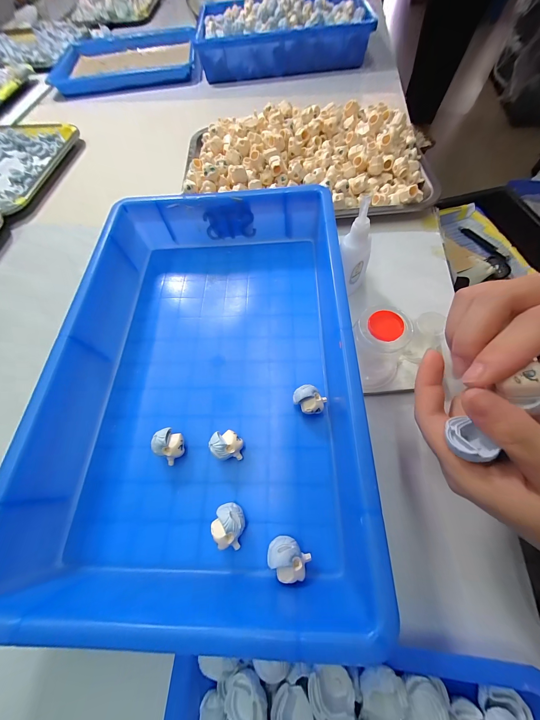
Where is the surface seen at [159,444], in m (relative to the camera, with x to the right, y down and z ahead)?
(-0.089, 0.068, 0.195)

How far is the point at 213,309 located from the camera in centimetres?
27.9

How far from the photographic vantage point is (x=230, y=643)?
0.120m

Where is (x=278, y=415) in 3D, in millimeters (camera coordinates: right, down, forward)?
(8, 51, 223)

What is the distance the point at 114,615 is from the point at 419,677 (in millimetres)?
174

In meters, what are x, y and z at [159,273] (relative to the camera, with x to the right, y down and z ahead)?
(-0.141, -0.111, 0.309)

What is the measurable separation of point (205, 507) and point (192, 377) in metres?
0.117

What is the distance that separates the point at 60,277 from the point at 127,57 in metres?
0.736

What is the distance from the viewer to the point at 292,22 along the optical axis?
481 mm

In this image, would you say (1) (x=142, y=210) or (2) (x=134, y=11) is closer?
(1) (x=142, y=210)

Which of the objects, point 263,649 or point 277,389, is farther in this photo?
point 277,389

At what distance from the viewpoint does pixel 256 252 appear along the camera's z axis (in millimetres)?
313

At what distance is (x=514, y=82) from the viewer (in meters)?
1.511

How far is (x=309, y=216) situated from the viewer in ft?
0.933

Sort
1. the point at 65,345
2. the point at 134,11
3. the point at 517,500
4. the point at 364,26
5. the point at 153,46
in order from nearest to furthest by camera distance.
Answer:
the point at 517,500, the point at 65,345, the point at 364,26, the point at 153,46, the point at 134,11

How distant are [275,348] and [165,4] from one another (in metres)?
1.297

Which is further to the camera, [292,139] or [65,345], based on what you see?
[292,139]

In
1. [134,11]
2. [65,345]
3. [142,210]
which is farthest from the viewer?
[134,11]

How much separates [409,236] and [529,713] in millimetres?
400

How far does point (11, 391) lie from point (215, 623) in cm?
29.6

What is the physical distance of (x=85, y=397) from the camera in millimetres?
216

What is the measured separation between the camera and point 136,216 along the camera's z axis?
0.941 feet

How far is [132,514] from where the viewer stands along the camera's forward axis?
19.8cm
